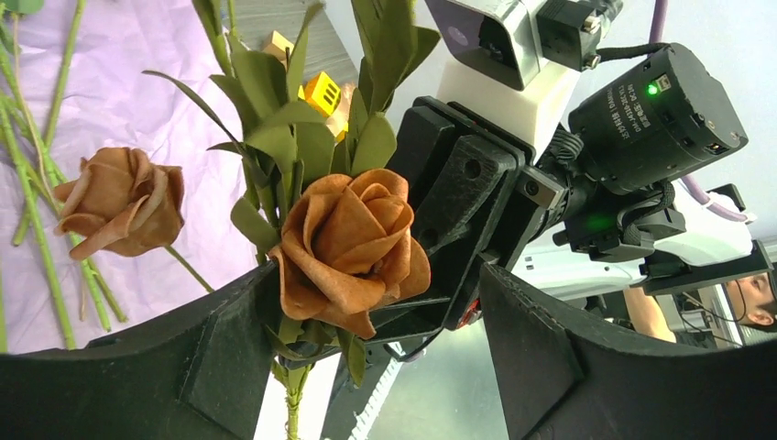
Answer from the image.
* **tool tip to the stem at pixel (184, 261) along axis:** 11.7 cm.
* **sideways move to the stem at pixel (184, 261):** Left: 17.9 cm.
